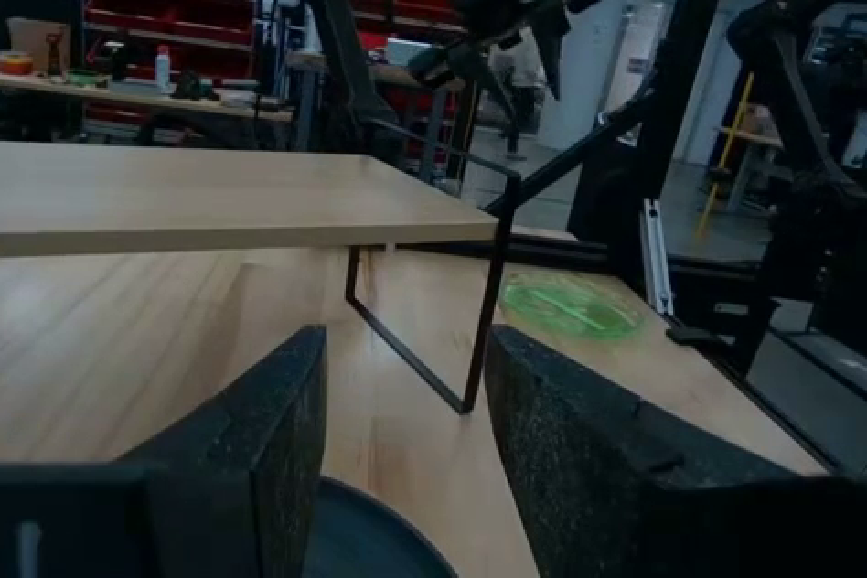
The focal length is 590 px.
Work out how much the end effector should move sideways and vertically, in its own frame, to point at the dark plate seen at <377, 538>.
It's 0.1 in to the left and 6.3 in down in the gripper's frame.
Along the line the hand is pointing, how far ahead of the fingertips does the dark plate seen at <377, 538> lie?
That'd be 4.6 in.
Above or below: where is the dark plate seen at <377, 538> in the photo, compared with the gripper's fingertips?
The dark plate seen at <377, 538> appears below the gripper's fingertips in the photo.
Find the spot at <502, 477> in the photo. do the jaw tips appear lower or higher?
The jaw tips are higher in the photo.
